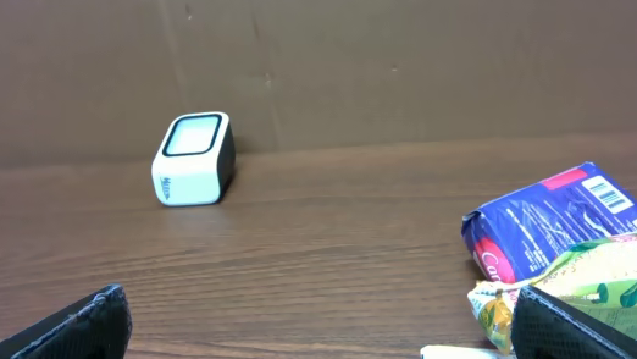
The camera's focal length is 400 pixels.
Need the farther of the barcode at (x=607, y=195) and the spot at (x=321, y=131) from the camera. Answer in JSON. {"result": "spot at (x=321, y=131)"}
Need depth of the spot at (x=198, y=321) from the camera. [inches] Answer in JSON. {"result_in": 13.5}
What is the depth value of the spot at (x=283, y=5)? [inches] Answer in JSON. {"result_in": 21.9}
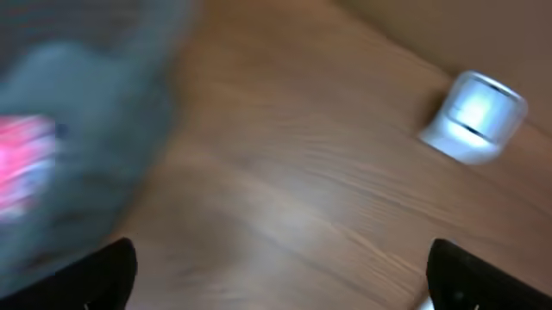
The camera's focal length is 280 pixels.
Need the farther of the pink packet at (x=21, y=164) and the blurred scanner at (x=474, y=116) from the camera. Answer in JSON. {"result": "blurred scanner"}
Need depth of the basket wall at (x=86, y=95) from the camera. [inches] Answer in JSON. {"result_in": 15.9}
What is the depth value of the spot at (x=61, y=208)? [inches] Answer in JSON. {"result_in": 14.6}
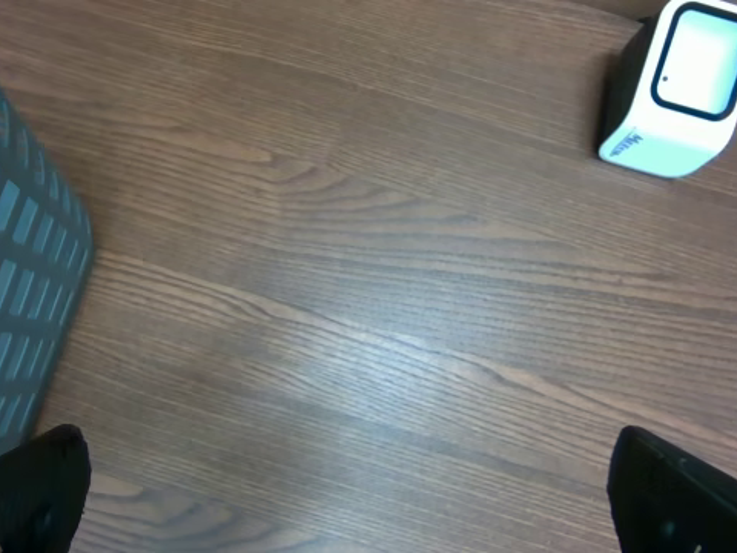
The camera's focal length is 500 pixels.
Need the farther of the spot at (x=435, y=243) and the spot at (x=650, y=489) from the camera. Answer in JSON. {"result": "spot at (x=435, y=243)"}
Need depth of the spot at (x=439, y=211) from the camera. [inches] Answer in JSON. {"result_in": 17.2}
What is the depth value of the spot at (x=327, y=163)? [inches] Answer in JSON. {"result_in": 17.0}
